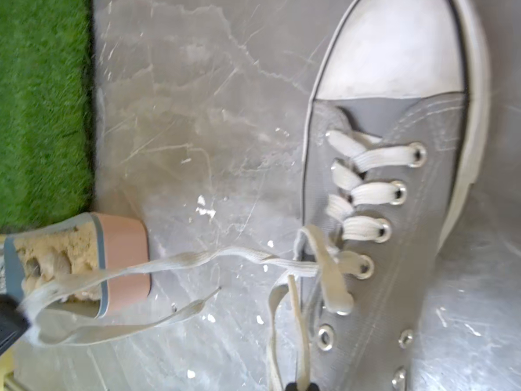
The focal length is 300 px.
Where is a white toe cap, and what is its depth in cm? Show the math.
Position in the image: (397, 55)
Opposite edges: (335, 38), (458, 35)
Size in pixels = √((458 − 335)² + (38 − 35)²) = 123 px
Real size ≈ 5.6 cm
Depth = focal length × real size ÷ size in pixels = 300 × 5.6 ÷ 123 = 13.7 cm
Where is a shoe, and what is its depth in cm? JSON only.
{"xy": [399, 95], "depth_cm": 12.6}
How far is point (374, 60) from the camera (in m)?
0.13
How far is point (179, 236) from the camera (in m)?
0.28
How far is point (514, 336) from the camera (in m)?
0.14
